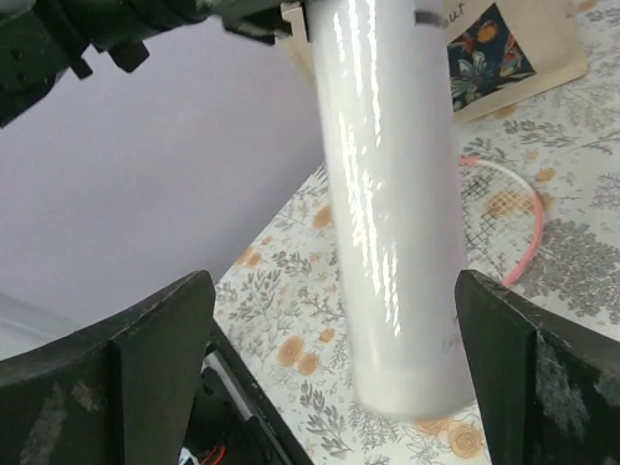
nearer item, the spot at x=446, y=454 vs the spot at x=0, y=119: the spot at x=0, y=119
depth to the spot at x=177, y=224: 80.9 centimeters
the spot at x=502, y=162–the spot at x=0, y=119 distance: 49.2 centimeters
larger camera distance the spot at x=475, y=115 or the spot at x=123, y=66: the spot at x=475, y=115
distance to the spot at x=502, y=162 minus distance to the spot at x=608, y=433: 49.8 centimeters
the spot at x=123, y=66 to the spot at x=446, y=454 straight line: 38.8 centimeters
spatial distance the spot at x=475, y=115 to the spot at x=608, y=433: 63.3 centimeters
